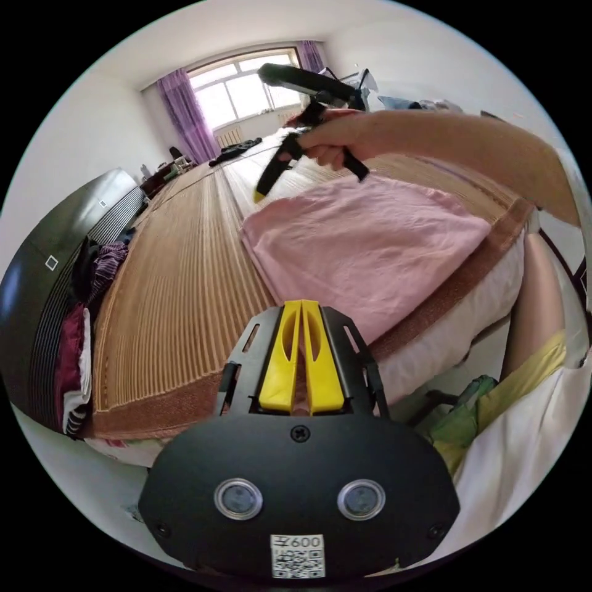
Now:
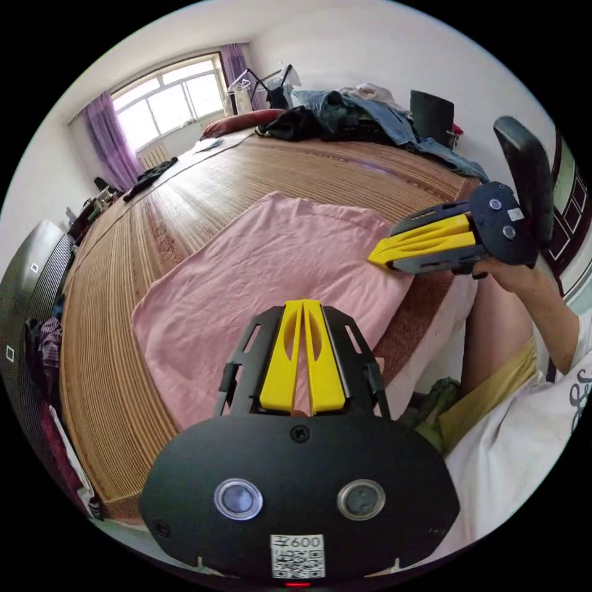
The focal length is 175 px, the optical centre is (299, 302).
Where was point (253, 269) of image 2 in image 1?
[364, 207]
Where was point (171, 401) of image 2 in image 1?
[275, 282]
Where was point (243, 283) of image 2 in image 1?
[357, 213]
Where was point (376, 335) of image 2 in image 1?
[458, 262]
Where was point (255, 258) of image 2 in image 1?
[365, 202]
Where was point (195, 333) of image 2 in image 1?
[314, 236]
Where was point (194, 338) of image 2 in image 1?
[312, 238]
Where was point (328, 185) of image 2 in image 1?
[413, 176]
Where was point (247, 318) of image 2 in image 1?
[362, 232]
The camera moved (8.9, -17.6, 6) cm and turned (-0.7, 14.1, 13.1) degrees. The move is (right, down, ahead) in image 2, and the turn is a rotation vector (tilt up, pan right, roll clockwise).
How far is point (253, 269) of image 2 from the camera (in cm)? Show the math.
In image 1: (364, 207)
Lens distortion: too large to triangulate
Estimated depth ≈ 29.9 cm
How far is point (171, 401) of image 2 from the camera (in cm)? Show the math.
In image 1: (275, 282)
Lens distortion: too large to triangulate
Estimated depth ≈ 20.4 cm
